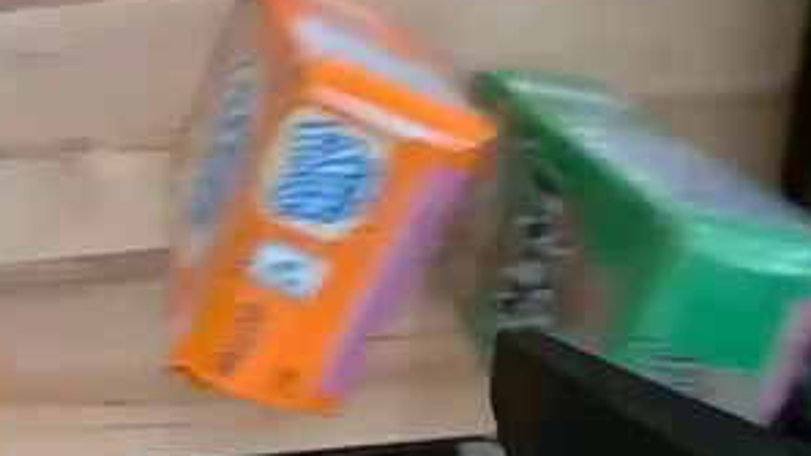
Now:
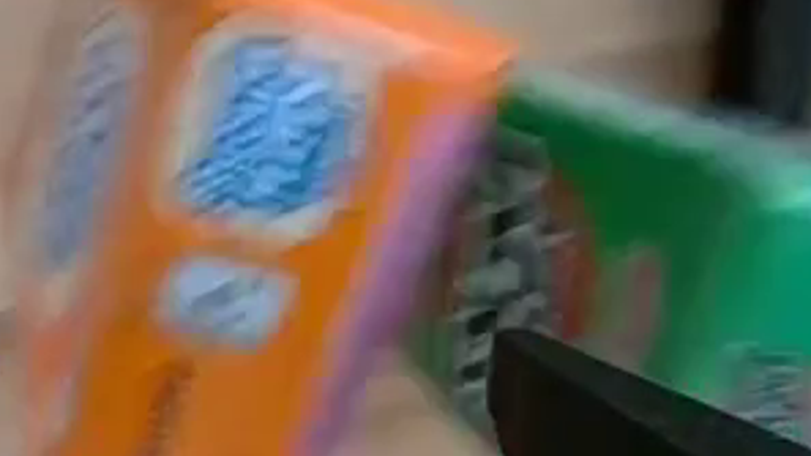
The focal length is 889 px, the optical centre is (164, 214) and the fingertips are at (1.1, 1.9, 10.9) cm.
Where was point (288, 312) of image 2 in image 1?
[324, 283]
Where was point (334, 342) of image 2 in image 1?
[354, 305]
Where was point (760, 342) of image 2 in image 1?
[671, 345]
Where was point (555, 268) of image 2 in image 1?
[561, 273]
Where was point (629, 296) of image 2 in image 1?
[603, 301]
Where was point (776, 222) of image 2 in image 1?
[697, 262]
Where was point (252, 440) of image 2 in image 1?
[300, 357]
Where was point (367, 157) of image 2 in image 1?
[382, 196]
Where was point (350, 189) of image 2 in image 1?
[370, 214]
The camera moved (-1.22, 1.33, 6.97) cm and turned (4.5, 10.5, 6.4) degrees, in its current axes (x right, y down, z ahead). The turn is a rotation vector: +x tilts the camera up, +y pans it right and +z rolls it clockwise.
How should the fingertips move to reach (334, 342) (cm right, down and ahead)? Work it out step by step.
Same point in image 1: (354, 305)
Lens distortion: small
With the camera's turn undone = (354, 305) rotated by (-4.5, -10.5, -6.4) degrees = (202, 361)
Parallax in x = 202 − 334 = -132 px
Pixels from centre = 202 − 164 = 38 px
Depth = (focal length × move right − pixels from centre × move ahead) / parallax = (889 × (-1.22) − 38 × 6.97) / (-132) = (-1084.58 − 264.86) / (-132) = -1349.44 / (-132) = 10.2 cm
Right of the camera = (x − centre x) × depth / focal length = (334 − 164) × 10.2 / 889 = 2.0 cm
Down from the camera = (y − centre y) × depth / focal length = (342 − 214) × 10.2 / 889 = 1.5 cm
Offset = (right, down, depth) − fingertips = (2.0, 1.5, 10.2) − (1.1, 1.9, 10.9) = (0.9, -0.4, -0.7) cm
Between the fingers? yes
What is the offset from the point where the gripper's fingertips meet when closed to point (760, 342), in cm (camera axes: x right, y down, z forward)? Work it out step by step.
Same point in image 1: (671, 345)
Lens distortion: small
With the camera's turn undone = (671, 345) rotated by (-4.5, -10.5, -6.4) degrees = (492, 359)
Parallax in x = 492 − 760 = -268 px
Pixels from centre = 492 − 164 = 328 px
Depth = (focal length × move right − pixels from centre × move ahead) / parallax = (889 × (-1.22) − 328 × 6.97) / (-268) = (-1084.58 − 2286.16) / (-268) = -3370.74 / (-268) = 12.6 cm
Right of the camera = (x − centre x) × depth / focal length = (760 − 164) × 12.6 / 889 = 8.4 cm
Down from the camera = (y − centre y) × depth / focal length = (342 − 214) × 12.6 / 889 = 1.8 cm
Offset = (right, down, depth) − fingertips = (8.4, 1.8, 12.6) − (1.1, 1.9, 10.9) = (7.3, -0.1, 1.7) cm
Between the fingers? no
